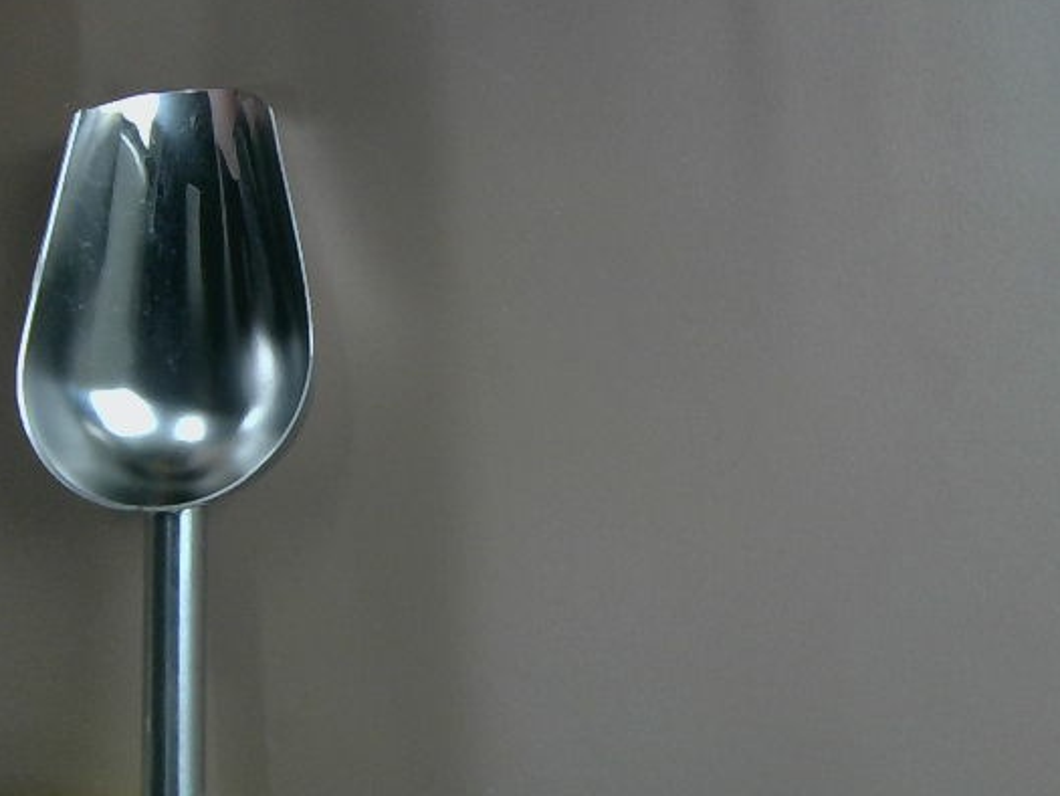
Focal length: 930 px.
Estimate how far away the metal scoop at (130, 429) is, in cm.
29.7
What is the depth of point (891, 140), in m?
0.341
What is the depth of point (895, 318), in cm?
34.3
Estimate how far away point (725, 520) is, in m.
0.346
